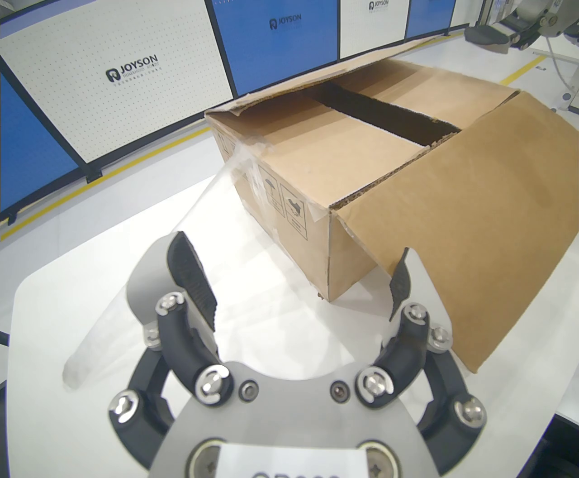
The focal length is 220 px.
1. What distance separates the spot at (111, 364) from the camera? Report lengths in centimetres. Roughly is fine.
About 25 cm from the camera.
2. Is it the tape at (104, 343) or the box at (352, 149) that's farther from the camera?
Farther: the tape
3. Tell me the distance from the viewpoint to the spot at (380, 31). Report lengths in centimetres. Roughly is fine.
Maybe 280 cm.
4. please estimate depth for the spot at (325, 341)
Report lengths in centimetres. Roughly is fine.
Around 25 cm.
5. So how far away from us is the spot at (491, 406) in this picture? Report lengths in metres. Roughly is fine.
The spot at (491, 406) sits about 0.19 m away.
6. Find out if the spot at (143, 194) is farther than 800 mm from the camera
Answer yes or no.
Yes
